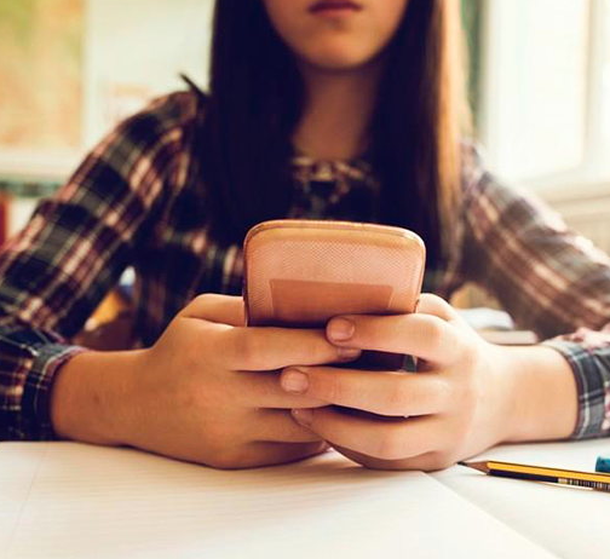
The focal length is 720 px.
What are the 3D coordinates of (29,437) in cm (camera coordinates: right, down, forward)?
(-20, 12, 53)

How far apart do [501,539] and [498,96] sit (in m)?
2.22

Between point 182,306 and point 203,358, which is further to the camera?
point 182,306

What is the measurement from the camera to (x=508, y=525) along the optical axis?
33cm

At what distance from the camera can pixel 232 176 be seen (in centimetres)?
77

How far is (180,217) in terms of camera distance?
0.78 meters

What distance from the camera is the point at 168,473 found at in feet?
1.37

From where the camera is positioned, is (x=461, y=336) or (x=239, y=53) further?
(x=239, y=53)

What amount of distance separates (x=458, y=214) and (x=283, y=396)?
1.69ft

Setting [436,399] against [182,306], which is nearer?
[436,399]

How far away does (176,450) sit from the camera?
17.4 inches

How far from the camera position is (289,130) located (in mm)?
858

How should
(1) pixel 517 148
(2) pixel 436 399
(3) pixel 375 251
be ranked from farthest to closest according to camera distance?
1. (1) pixel 517 148
2. (2) pixel 436 399
3. (3) pixel 375 251

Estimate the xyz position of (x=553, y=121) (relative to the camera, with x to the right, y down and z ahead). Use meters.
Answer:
(0.74, -0.47, 2.13)

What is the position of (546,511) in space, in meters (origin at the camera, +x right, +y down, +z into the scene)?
(0.12, 0.11, 0.35)

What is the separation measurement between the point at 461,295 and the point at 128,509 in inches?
57.4

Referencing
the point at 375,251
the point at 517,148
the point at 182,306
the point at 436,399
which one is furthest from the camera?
the point at 517,148

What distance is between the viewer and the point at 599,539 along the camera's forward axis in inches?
12.3

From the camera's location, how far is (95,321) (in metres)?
1.05

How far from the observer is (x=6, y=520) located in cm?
33

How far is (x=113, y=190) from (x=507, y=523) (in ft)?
1.77

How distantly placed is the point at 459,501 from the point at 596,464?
125mm

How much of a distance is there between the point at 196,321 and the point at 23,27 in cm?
277
